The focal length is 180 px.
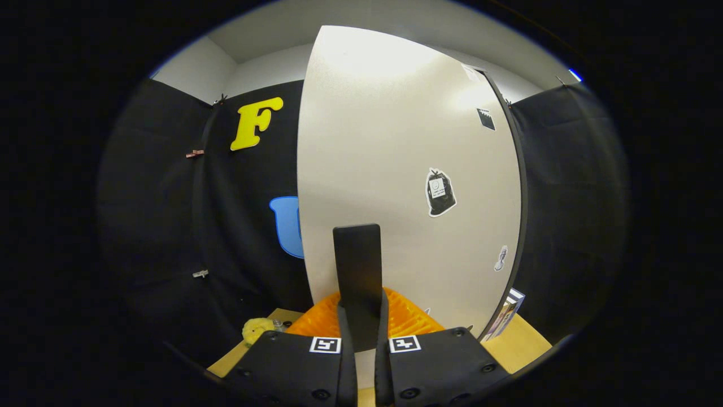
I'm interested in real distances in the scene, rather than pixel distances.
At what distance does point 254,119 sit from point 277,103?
0.145 m

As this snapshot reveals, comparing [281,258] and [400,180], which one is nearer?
[400,180]

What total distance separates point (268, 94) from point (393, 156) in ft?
3.258

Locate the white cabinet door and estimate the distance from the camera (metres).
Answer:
(395,157), 0.159 metres

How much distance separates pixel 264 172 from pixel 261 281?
59.4cm

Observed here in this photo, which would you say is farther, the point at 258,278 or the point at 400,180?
the point at 258,278

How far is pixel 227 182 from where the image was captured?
0.712 metres

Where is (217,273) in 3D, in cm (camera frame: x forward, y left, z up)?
(69.6, 79.9, -38.8)

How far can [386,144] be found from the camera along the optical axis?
6.15 inches

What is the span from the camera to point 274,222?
0.728 m

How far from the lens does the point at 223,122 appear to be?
685mm

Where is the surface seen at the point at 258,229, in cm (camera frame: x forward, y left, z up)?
(73.0, 48.3, -9.8)

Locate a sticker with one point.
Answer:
[440,192]

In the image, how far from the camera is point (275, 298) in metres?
0.747

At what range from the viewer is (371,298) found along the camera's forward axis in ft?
0.405

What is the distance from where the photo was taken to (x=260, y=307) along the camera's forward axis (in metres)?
0.693

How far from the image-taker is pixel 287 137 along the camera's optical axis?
70.4 centimetres

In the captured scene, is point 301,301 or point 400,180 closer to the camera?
point 400,180

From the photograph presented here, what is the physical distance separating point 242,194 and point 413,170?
0.833m
